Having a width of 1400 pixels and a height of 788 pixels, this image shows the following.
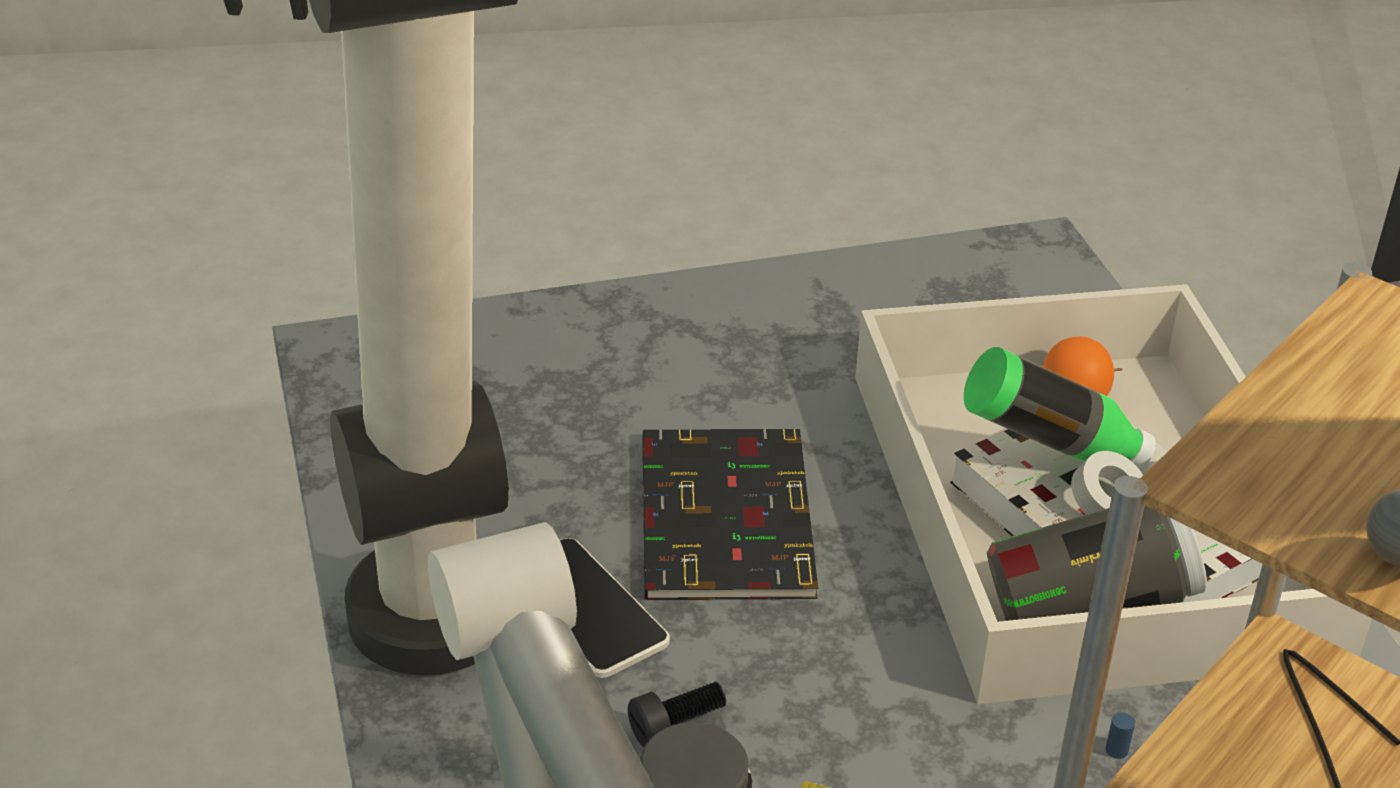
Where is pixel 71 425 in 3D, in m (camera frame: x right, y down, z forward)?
(-0.939, 0.047, 2.910)

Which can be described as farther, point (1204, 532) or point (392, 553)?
point (392, 553)

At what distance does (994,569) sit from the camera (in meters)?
1.443

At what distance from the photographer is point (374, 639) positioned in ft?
4.720

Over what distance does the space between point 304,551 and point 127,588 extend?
240 millimetres

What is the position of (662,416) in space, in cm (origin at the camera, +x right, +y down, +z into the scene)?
(-3.3, 2.0, 170.2)

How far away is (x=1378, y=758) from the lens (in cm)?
107.5

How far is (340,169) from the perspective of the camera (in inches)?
137.77

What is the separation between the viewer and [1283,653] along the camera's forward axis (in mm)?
1135

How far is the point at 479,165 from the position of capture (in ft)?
11.550

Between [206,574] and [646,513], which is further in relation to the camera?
[206,574]

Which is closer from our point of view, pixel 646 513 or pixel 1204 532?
pixel 1204 532

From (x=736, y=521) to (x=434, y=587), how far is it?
1.751 ft

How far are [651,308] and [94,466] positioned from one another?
1.322 m

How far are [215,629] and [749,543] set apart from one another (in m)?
1.244

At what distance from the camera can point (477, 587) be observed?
1.036 metres

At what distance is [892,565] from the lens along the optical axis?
1558 millimetres
